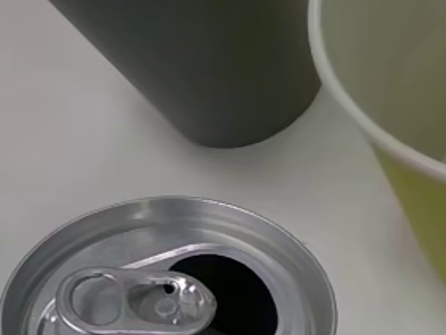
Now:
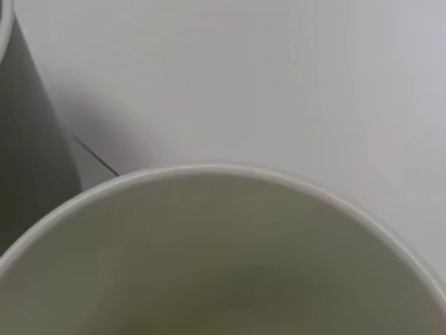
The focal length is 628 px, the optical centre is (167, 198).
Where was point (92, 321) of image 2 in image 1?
[400, 50]
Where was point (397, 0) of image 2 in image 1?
out of view
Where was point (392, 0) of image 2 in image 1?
out of view
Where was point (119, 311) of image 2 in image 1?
[420, 48]
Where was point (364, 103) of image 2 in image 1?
out of view
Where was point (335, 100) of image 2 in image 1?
out of view
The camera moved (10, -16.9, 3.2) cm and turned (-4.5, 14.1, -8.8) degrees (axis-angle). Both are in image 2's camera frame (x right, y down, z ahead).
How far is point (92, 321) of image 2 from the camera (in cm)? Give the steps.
Same point in image 1: (400, 50)
Lens distortion: small
With the camera's turn undone = (400, 50) rotated by (4.5, -14.1, 8.8) degrees = (261, 32)
Disparity in y = 32 - 321 = -289 px
Pixels from centre = 32 - 198 = -166 px
Depth = (focal length * move down - pixels from centre * move ahead) / disparity = (628 * (-16.9) - (-166) * 3.2) / (-289) = (-10613.2 - (-531.2)) / (-289) = -10082 / (-289) = 34.9 cm
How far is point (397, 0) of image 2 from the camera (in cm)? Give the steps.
Same point in image 1: out of view, so can't triangulate
Depth ~ 57.7 cm
